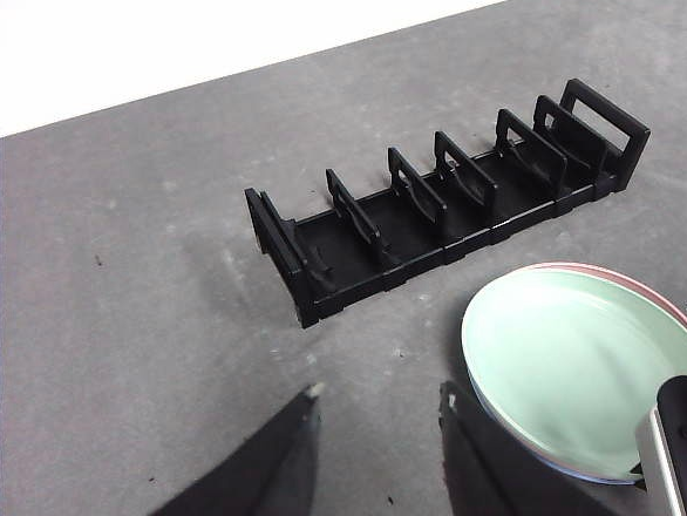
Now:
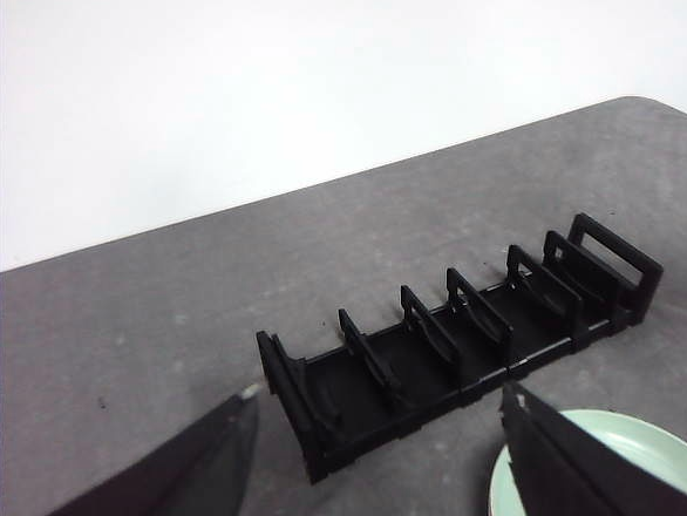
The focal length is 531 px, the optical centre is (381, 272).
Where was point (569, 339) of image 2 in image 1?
[552, 202]
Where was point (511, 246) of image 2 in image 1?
[501, 111]
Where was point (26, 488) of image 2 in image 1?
[31, 334]
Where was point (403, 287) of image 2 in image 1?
[391, 150]
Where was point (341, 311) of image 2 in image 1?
[328, 171]
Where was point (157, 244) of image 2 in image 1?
[142, 114]
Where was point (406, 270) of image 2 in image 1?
[395, 141]
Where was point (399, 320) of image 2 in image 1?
[386, 187]
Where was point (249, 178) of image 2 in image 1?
[232, 47]
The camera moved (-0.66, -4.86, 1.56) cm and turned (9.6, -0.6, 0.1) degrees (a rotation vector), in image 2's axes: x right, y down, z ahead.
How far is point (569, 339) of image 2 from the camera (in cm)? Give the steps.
In image 1: (552, 202)
Lens distortion: small
Without the rotation = (552, 202) rotated by (-9.6, 0.6, -0.1) degrees = (557, 291)
Shift in y = 291 − 339 = -48 px
Pixels from centre = 291 − 272 = 19 px
Depth = (focal length × move down − pixels from centre × move ahead) ÷ shift = (531 × (-4.86) − 19 × 1.56) ÷ (-48) = (-2580.66 − 29.64) ÷ (-48) = -2610.3 ÷ (-48) = 54.4 cm
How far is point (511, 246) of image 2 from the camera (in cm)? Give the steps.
In image 1: (501, 111)
Lens distortion: small
Without the rotation = (501, 111) rotated by (-9.6, 0.6, -0.1) degrees = (502, 204)
Shift in y = 204 − 246 = -42 px
Pixels from centre = 204 − 272 = -68 px
Depth = (focal length × move down − pixels from centre × move ahead) ÷ shift = (531 × (-4.86) − (-68) × 1.56) ÷ (-42) = (-2580.66 − (-106.08)) ÷ (-42) = -2474.58 ÷ (-42) = 58.9 cm
